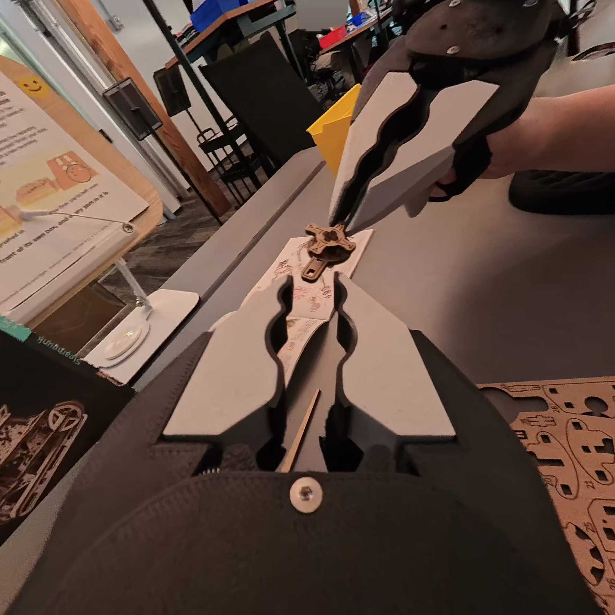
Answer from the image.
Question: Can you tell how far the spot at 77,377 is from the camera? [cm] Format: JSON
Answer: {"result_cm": 26.8}

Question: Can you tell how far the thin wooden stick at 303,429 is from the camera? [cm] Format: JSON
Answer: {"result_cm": 21.7}

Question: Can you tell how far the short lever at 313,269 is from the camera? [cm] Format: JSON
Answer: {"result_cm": 14.1}

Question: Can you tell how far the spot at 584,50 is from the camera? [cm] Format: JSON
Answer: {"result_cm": 50.4}

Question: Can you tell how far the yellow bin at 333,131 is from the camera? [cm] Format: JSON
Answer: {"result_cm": 44.0}

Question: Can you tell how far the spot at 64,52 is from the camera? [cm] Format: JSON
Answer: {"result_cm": 331.4}

